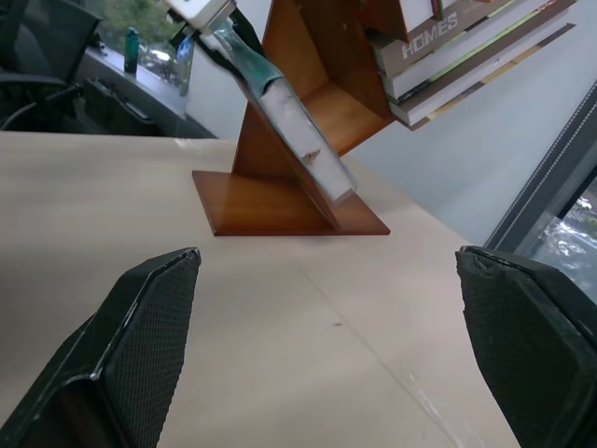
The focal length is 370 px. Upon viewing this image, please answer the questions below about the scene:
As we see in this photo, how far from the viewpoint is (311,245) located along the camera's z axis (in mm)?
494

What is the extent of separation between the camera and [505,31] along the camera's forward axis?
0.412 m

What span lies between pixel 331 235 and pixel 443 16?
0.297 m

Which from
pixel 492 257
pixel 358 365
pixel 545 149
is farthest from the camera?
pixel 545 149

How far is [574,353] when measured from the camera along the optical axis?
59 mm

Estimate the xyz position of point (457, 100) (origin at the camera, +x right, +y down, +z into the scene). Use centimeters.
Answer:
(19.8, -15.1, 44.1)

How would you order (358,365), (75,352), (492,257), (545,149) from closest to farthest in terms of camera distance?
(75,352)
(492,257)
(358,365)
(545,149)

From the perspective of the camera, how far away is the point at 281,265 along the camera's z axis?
44.4 centimetres

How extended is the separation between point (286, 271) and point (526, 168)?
0.577 metres

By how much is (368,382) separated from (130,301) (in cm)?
31.2

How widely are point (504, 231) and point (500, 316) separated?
783 mm

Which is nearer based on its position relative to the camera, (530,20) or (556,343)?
(556,343)

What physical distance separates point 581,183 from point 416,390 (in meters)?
0.703

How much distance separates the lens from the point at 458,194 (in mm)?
808

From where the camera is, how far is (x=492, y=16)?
39.3cm

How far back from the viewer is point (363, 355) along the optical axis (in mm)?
359

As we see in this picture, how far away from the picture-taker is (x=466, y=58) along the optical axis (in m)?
0.423

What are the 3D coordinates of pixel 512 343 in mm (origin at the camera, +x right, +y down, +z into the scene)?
(45, 24, 74)

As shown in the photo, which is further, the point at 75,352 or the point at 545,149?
the point at 545,149

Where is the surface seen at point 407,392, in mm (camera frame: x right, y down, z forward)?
(105, 154, 336)

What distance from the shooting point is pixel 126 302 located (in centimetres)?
6.9

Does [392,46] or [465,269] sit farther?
[392,46]

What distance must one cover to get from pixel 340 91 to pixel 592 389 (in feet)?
1.762
